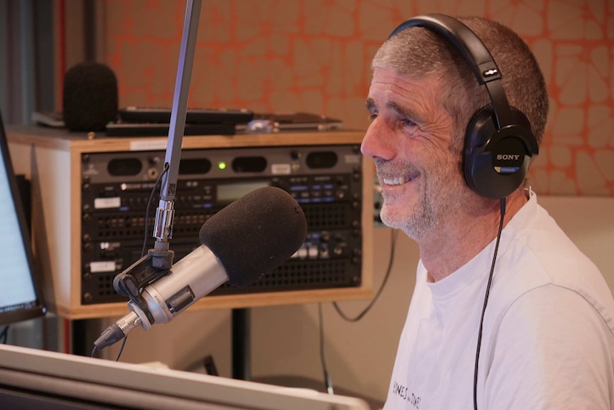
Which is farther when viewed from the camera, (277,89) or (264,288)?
(277,89)

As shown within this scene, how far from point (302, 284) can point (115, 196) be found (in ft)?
1.46

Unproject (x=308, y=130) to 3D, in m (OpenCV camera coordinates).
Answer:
(0.00, -0.16, 1.97)

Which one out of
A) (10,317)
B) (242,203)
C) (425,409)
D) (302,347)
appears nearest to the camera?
(242,203)

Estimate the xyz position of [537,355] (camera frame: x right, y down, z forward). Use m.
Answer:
(0.28, 0.18, 1.08)

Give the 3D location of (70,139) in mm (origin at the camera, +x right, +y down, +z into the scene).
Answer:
(-460, -126, 1748)

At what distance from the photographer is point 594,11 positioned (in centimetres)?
250

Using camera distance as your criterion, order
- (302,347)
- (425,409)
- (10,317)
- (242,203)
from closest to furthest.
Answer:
(242,203) → (425,409) → (10,317) → (302,347)

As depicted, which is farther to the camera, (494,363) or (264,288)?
(264,288)

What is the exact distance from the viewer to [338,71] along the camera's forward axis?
264 centimetres

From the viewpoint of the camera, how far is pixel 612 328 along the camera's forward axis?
1132mm

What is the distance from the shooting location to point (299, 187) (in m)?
1.91

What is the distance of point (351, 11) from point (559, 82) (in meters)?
0.62

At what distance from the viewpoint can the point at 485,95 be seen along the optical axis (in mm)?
1274

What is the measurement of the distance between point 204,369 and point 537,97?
161cm

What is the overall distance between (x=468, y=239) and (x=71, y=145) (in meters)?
0.83

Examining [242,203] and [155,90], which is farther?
[155,90]

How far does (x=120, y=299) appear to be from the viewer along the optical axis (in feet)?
6.02

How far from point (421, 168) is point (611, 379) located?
1.32 ft

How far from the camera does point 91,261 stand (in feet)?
5.89

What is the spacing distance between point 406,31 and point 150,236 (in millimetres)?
758

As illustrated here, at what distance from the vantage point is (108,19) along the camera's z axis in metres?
2.70

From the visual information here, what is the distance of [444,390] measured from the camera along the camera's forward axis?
4.20 feet
